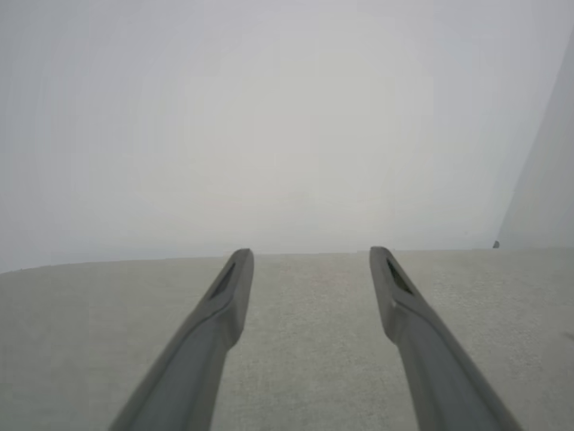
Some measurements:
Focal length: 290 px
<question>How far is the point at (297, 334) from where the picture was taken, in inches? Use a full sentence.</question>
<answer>In this image, the depth of the point at (297, 334) is roughly 10.5 inches.</answer>
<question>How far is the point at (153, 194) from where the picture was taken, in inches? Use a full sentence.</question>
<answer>In this image, the depth of the point at (153, 194) is roughly 21.5 inches.</answer>
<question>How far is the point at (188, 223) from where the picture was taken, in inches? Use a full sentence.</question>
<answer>In this image, the depth of the point at (188, 223) is roughly 22.6 inches.</answer>
